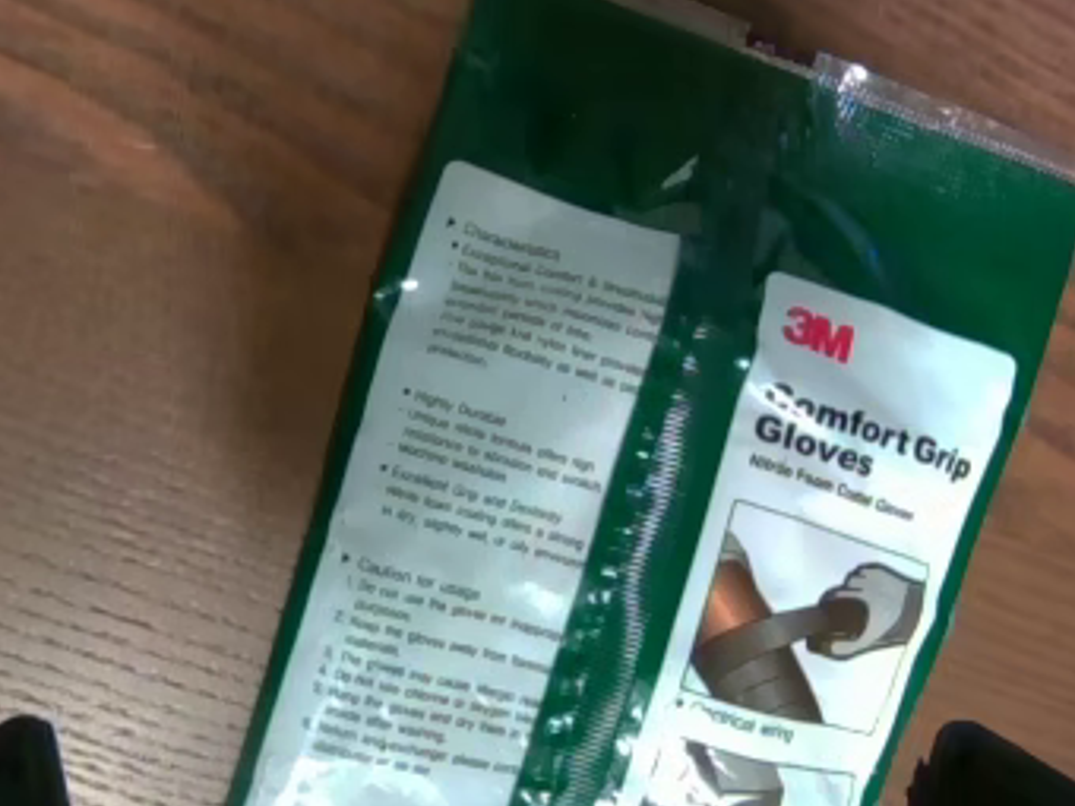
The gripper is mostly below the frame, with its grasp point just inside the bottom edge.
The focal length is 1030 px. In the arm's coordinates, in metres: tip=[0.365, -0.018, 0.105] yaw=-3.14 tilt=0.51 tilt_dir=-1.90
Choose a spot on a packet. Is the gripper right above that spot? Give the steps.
Packet: at (722, 273)
Going straight down, the gripper lands at: (379, 603)
Error right in the picture ~ 0.068 m
Error up in the picture ~ 0.066 m
Picture right, in the arm's axes = (cos(yaw), sin(yaw)) = (cos(-3.14), sin(-3.14)) = (-1.000, -0.002)
Picture up, in the arm's axes = (-sin(yaw), cos(yaw)) = (0.002, -1.000)
Move = error right * picture right + error up * picture up = 0.068 * (-1.000, -0.002) + 0.066 * (0.002, -1.000) = (-0.068, -0.066) m
Goal = tip + move = (0.365, -0.018) + (-0.068, -0.066) = (0.297, -0.084) m
Length of the move = sqrt((-0.068)**2 + (-0.066)**2) = 0.095 m
Lined up (within 0.02 m)? 0.095 >= 0.02, so no
